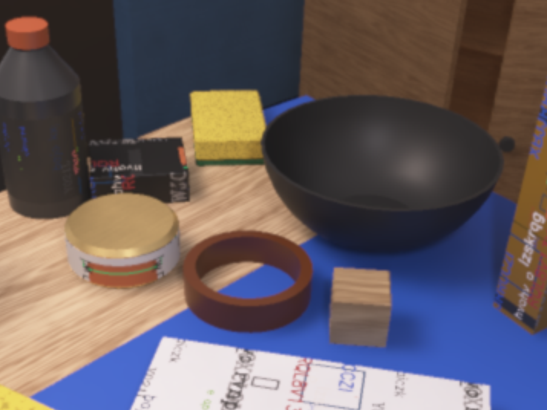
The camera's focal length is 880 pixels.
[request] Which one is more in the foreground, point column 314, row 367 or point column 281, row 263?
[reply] point column 314, row 367
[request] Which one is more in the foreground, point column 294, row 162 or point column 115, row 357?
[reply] point column 115, row 357
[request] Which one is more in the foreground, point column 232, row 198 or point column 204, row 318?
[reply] point column 204, row 318
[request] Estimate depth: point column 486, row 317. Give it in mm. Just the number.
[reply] 627
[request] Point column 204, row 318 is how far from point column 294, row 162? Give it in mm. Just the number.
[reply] 189
